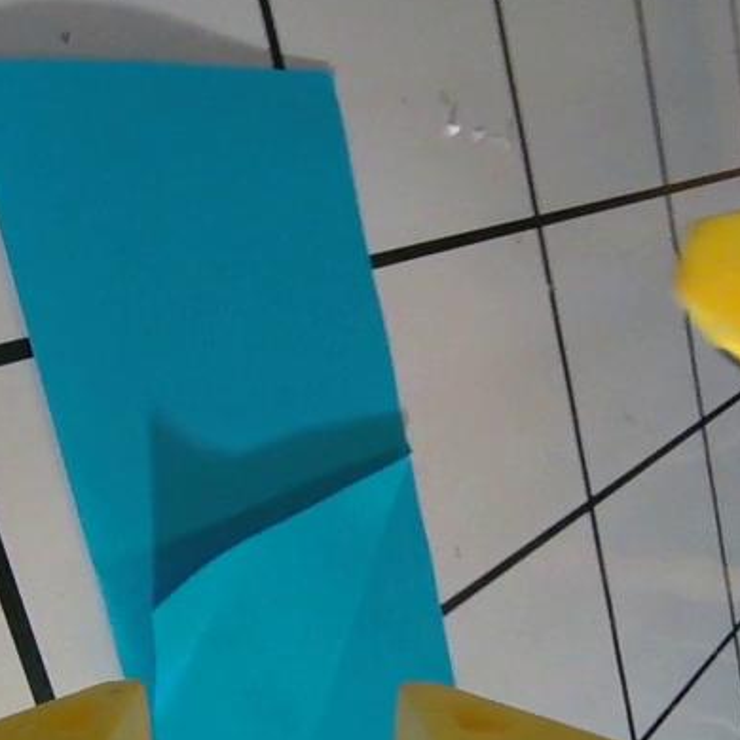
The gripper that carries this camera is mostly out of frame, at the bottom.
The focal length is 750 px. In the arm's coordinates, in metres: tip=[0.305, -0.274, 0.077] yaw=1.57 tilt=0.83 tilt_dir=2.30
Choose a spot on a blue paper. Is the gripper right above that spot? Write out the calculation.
Blue paper: pixel (175, 200)
Spot straight below the gripper: (52, 638)
Error right in the image ≈ 0.025 m
Error up in the image ≈ 0.091 m
Image right, in the arm's axes = (cos(yaw), sin(yaw)) = (cos(1.57), sin(1.57)) = (0.001, 1.000)
Image up, in the arm's axes = (-sin(yaw), cos(yaw)) = (-1.000, 0.001)
Move = error right × image right + error up × image up = 0.025 × (0.001, 1.000) + 0.091 × (-1.000, 0.001) = (-0.091, 0.025) m
New position = tip + move = (0.305, -0.274) + (-0.091, 0.025) = (0.214, -0.249) m
Length of the move = √((-0.091)² + 0.025²) = 0.094 m
Lined up (within 0.02 m)? 0.094 ≥ 0.02, so no
